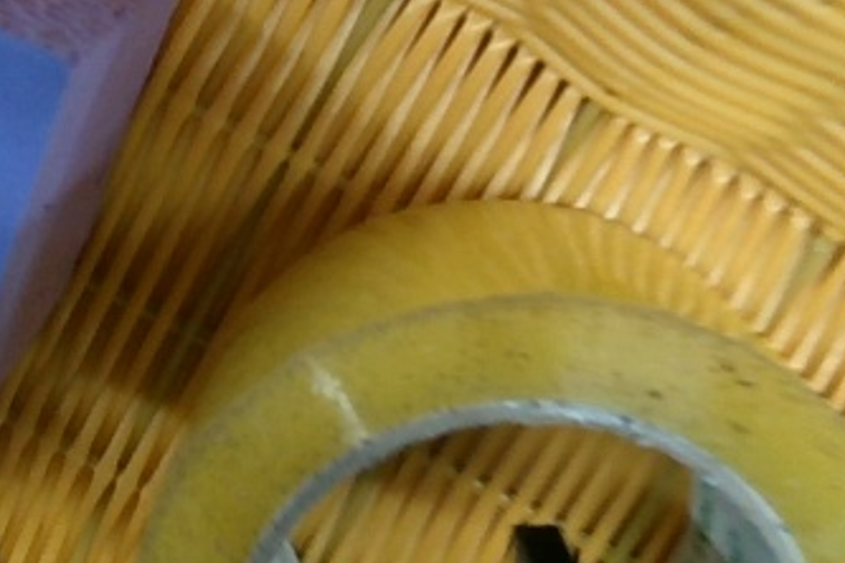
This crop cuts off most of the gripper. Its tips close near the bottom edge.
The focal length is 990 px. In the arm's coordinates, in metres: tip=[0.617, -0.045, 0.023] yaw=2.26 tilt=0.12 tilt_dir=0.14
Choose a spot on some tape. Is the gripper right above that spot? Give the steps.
Tape: at (518, 447)
Spot straight below the gripper: (256, 551)
Gap right in the picture ≈ 0.046 m
Gap up in the picture ≈ 0.012 m
Picture right, in the arm's axes = (cos(yaw), sin(yaw)) = (cos(2.26), sin(2.26)) = (-0.636, 0.772)
Picture up, in the arm's axes = (-sin(yaw), cos(yaw)) = (-0.772, -0.636)
Move = gap right * picture right + gap up * picture up = 0.046 * (-0.636, 0.772) + 0.012 * (-0.772, -0.636) = (-0.039, 0.028) m
Target = tip + move = (0.617, -0.045) + (-0.039, 0.028) = (0.578, -0.017) m
Distance to move = sqrt((-0.039)^2 + 0.028^2) = 0.048 m
Lined up (within 0.02 m)? 0.048 >= 0.02, so no
